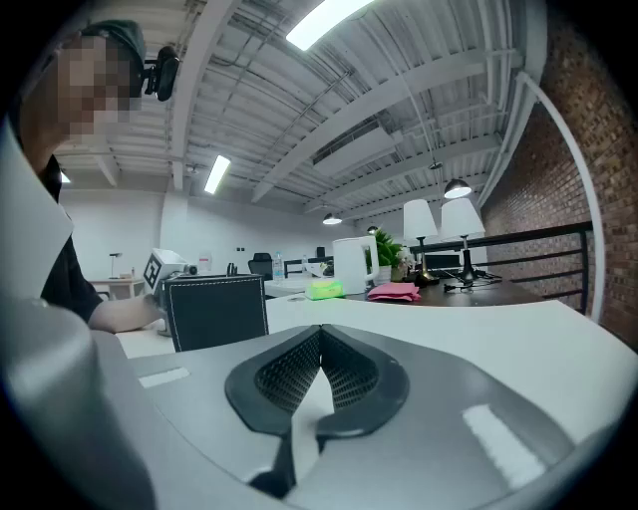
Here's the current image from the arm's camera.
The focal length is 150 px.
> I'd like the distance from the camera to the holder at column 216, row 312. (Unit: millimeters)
107
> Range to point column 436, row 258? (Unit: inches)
36.2
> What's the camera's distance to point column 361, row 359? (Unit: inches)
2.5
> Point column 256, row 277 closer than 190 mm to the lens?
Yes.
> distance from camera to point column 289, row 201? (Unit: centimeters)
448.4
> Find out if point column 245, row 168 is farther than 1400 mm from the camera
Yes.
